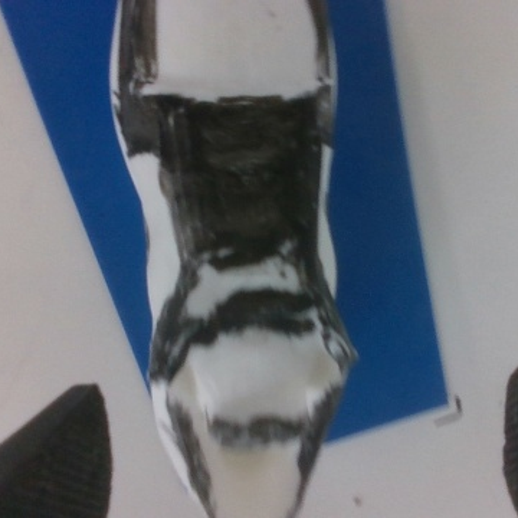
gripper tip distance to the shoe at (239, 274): 40 millimeters.
